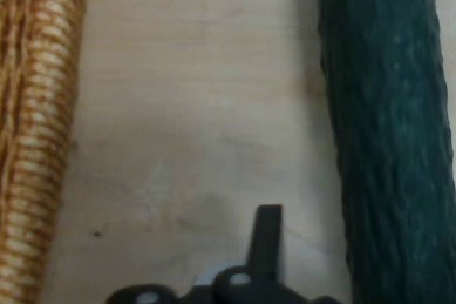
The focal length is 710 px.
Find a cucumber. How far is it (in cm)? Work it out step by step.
Location: (382, 96)
Endpoints: (328, 103), (446, 90)
Span in pixels = sqrt((446 - 328)^2 + (103 - 90)^2) = 119 px
Real span ≈ 3.6 cm
Distance from the camera = focal length * real span / span in pixels = 710 * 3.6 / 119 = 21.5 cm
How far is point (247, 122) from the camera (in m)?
0.237
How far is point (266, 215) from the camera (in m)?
0.174
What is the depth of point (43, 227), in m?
0.155
